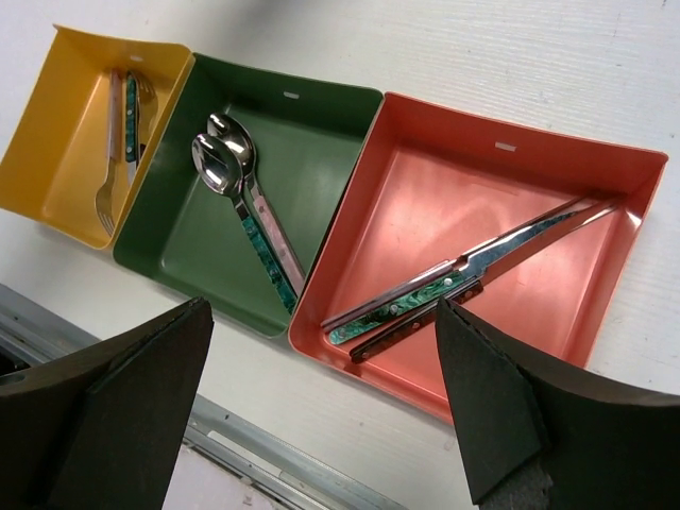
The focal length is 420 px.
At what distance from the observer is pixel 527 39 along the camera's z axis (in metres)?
0.34

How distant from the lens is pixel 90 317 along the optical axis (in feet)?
1.39

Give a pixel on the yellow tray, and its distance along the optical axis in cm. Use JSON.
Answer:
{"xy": [58, 128], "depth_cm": 46.0}

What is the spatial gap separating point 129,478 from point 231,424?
28.9 centimetres

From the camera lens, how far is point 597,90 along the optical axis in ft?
1.05

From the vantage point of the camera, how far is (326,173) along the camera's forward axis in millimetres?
375

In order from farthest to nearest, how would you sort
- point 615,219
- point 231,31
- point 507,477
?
point 231,31 → point 615,219 → point 507,477

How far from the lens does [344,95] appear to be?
32.4 centimetres

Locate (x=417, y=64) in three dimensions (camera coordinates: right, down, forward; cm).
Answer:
(6.9, -17.6, 37.0)

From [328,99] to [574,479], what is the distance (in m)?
0.32

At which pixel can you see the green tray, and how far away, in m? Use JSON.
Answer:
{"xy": [192, 244], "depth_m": 0.404}

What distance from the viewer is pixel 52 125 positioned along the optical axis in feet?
1.48

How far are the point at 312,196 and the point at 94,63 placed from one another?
31.8cm

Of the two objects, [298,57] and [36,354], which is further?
[36,354]

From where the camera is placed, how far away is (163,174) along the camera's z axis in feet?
1.25

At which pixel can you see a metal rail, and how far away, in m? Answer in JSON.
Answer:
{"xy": [245, 458], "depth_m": 0.354}

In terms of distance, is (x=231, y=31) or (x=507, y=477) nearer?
(x=507, y=477)

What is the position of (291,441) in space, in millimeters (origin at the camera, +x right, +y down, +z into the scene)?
(-40, 148, 340)

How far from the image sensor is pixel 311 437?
33.6 cm

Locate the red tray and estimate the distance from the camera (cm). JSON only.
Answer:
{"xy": [425, 191], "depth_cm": 34.5}

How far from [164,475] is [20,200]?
0.47m
